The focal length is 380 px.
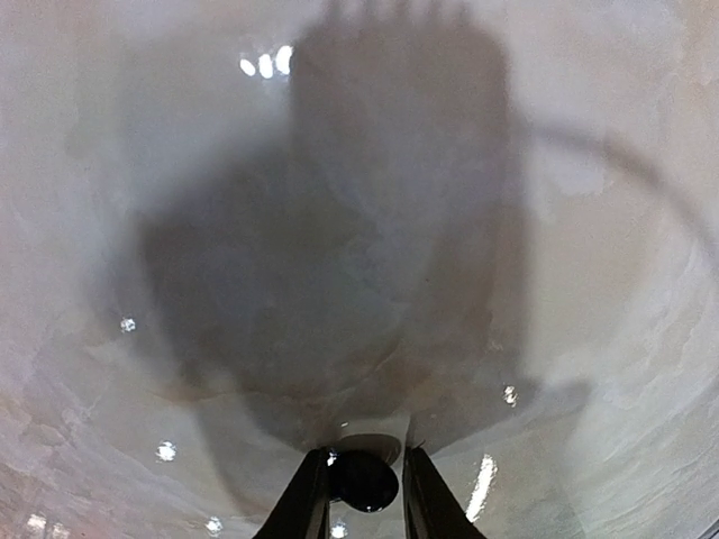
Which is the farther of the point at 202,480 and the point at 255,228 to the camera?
the point at 202,480

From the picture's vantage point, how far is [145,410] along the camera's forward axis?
8.7 centimetres

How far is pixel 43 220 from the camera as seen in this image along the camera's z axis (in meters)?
0.063

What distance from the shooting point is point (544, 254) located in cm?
7.2

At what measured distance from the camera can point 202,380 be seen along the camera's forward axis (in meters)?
0.082

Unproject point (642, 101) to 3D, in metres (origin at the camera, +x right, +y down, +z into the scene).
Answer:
(0.057, -0.034, 0.058)

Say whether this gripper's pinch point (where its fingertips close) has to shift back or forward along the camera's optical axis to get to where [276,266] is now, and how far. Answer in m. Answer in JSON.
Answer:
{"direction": "back", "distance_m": 0.023}

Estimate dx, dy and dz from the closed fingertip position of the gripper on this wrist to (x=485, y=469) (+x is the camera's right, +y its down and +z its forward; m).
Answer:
(0.037, 0.010, 0.010)

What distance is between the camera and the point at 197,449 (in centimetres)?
9.3

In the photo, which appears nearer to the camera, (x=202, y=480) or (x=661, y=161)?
(x=661, y=161)

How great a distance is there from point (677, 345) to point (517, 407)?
57mm

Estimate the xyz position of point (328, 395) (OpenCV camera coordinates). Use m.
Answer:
(-0.008, 0.029, 0.085)

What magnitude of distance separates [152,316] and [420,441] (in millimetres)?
74

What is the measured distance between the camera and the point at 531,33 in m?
0.054

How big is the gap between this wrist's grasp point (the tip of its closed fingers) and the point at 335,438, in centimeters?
1.2

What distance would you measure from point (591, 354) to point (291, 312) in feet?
0.246

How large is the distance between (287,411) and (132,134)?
2.74 inches

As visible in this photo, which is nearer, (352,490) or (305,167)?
(305,167)

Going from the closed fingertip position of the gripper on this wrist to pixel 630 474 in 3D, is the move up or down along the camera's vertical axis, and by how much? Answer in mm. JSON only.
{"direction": "down", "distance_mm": 36}

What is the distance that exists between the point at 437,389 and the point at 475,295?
26mm

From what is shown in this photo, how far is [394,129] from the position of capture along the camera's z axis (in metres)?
0.061

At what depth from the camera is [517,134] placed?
6.2cm

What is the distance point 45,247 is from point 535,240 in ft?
0.346

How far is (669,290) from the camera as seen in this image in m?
0.078

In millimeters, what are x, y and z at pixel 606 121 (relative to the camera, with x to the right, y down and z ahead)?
(48, -29, 61)
